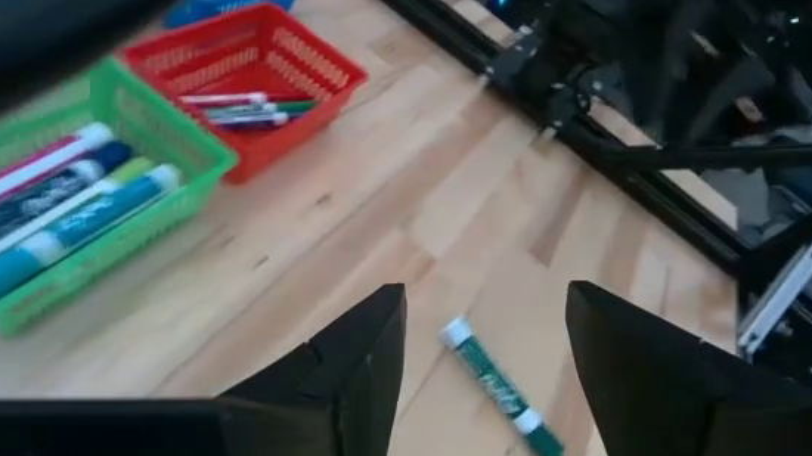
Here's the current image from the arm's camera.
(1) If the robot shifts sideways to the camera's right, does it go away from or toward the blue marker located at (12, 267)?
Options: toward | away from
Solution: away from
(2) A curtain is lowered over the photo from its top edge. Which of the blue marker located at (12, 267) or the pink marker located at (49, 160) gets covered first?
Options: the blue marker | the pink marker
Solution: the pink marker
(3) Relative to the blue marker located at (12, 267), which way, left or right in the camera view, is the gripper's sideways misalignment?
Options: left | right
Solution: right
